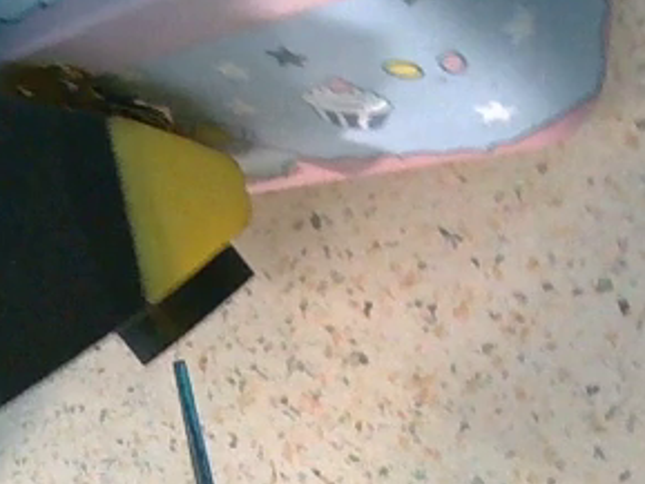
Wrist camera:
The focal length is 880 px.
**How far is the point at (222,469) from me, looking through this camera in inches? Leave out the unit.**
8.9

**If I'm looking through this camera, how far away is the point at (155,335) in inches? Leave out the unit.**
7.3

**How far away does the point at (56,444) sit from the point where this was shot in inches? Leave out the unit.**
10.9

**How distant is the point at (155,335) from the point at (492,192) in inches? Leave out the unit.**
3.1

